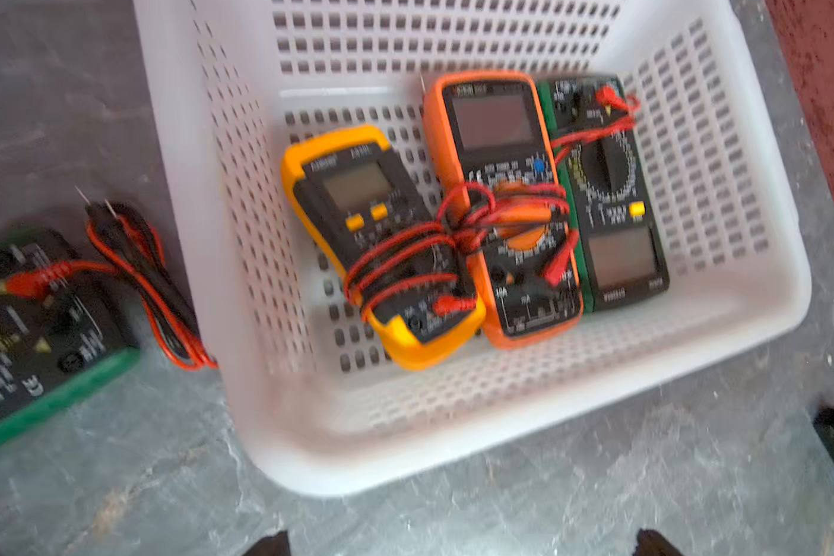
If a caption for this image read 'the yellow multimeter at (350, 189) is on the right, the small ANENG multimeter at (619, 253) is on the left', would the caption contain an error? yes
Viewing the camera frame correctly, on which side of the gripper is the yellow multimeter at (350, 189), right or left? left
